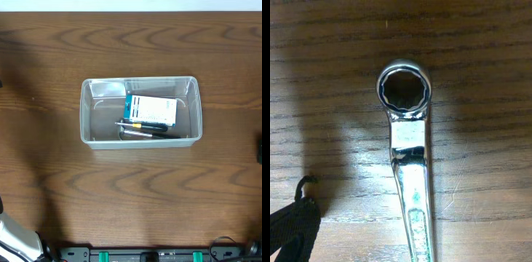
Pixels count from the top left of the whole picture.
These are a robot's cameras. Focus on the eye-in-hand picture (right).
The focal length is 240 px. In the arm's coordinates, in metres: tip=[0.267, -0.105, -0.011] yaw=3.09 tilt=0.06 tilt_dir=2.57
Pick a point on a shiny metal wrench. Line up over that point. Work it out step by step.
Shiny metal wrench: at (411, 160)
Spot straight below the gripper: (428, 216)
Offset right in the image ≈ -0.006 m
Offset up in the image ≈ 0.033 m
Image right, in the arm's axes = (cos(yaw), sin(yaw)) = (cos(3.09), sin(3.09)) = (-0.999, 0.052)
Image up, in the arm's axes = (-sin(yaw), cos(yaw)) = (-0.052, -0.999)
Move = offset right * image right + offset up * image up = -0.006 * (-0.999, 0.052) + 0.033 * (-0.052, -0.999) = (0.004, -0.033) m
Target = tip + move = (0.267, -0.105) + (0.004, -0.033) = (0.271, -0.138) m
Length of the move = sqrt(0.004^2 + (-0.033)^2) = 0.033 m
Lined up before the move (within 0.02 m)? 0.033 >= 0.02, so no
